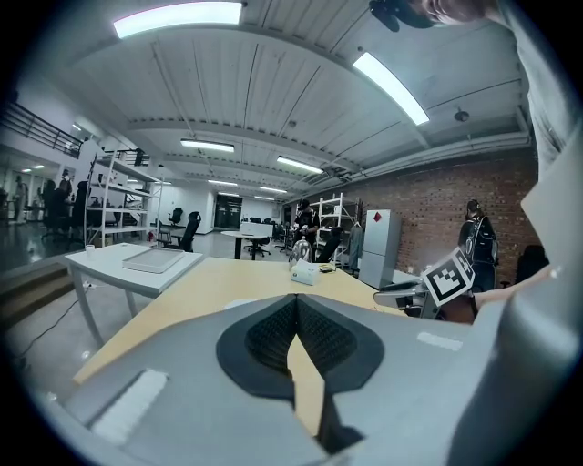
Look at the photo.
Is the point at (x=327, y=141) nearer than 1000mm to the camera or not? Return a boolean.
false
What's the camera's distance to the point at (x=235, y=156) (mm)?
I'd say 3499mm.
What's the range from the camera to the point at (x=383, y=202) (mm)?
Roughly 2806mm.
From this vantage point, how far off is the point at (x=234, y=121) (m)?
Looks like 2.064m.
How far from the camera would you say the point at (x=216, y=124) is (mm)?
Roughly 2069mm.
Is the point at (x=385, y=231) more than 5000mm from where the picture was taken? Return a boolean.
false
